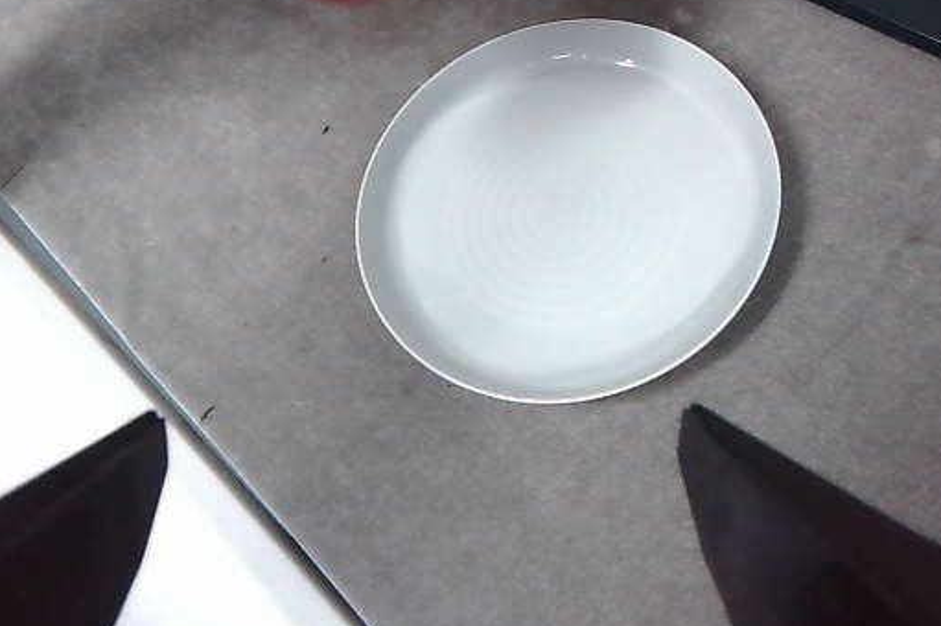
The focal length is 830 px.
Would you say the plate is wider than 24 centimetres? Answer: No.
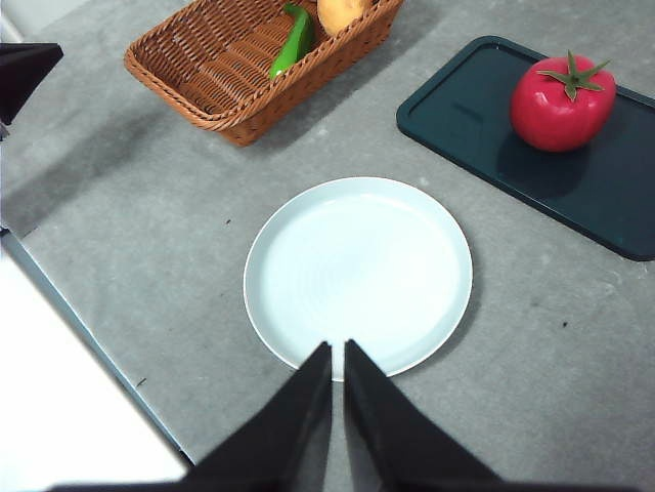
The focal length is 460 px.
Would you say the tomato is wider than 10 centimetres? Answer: No.
